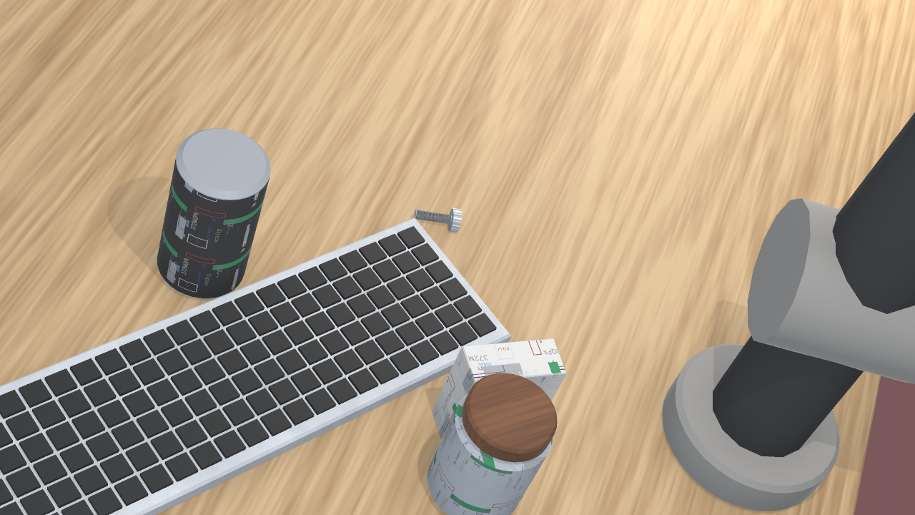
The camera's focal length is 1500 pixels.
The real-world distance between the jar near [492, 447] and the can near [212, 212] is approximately 253mm.
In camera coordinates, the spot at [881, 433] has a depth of 2425mm.
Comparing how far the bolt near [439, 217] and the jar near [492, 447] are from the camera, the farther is the bolt.
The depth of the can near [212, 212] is 1036mm.
